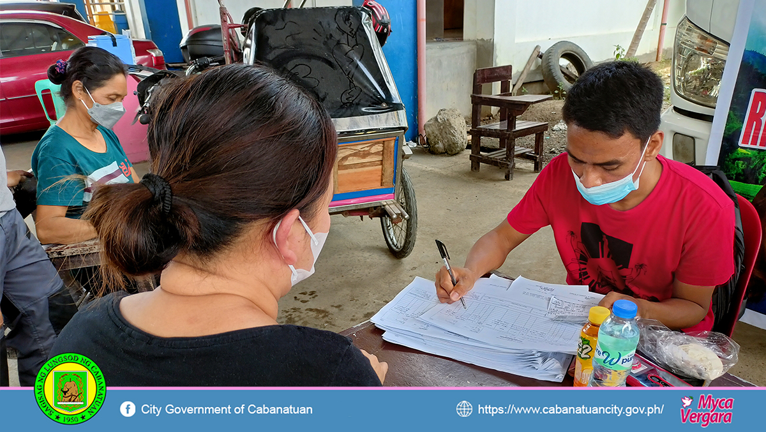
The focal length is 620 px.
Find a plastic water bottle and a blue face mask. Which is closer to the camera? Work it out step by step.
Plastic water bottle: at (616, 346), depth ≈ 90.5 cm
Blue face mask: at (611, 187), depth ≈ 128.2 cm
Compare the depths: 90.5 < 128.2
Answer: plastic water bottle
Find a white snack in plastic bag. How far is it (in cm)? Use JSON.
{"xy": [688, 350], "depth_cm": 99.2}
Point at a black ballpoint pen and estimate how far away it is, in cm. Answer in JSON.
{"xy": [448, 268], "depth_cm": 125.3}
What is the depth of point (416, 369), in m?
1.062
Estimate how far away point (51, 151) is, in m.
1.842
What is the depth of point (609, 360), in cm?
90.9
